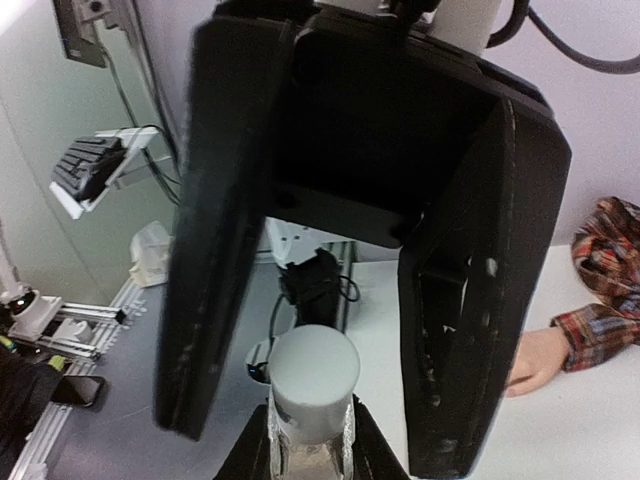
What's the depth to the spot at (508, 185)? About 2.4 inches
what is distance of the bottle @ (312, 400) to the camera About 2.5 inches
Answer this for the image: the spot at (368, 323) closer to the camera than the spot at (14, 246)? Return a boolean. True
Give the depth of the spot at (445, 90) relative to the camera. About 2.8 inches
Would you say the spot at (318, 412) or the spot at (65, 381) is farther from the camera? The spot at (65, 381)
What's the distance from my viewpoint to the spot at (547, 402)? About 14.5 inches
